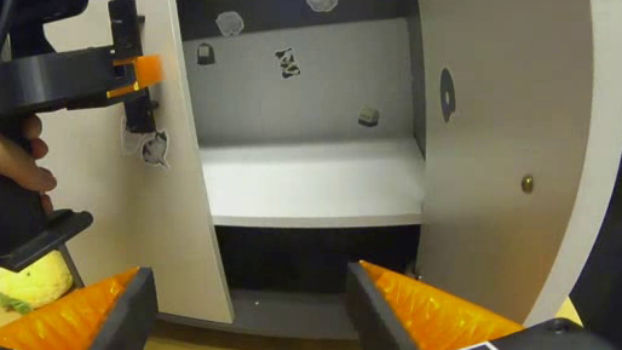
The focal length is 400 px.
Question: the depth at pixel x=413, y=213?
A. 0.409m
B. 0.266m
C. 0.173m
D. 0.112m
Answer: A. 0.409m

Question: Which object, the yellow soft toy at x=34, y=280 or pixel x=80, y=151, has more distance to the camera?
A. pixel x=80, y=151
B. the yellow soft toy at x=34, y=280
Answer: B. the yellow soft toy at x=34, y=280

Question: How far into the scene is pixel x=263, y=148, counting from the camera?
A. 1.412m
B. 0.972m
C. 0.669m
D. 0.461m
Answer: C. 0.669m

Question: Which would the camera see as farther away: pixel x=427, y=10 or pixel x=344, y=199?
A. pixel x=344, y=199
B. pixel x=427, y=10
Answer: A. pixel x=344, y=199

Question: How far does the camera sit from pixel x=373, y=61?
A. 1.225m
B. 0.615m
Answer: B. 0.615m

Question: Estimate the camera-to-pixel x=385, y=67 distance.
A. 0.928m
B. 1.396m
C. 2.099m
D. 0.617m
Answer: D. 0.617m

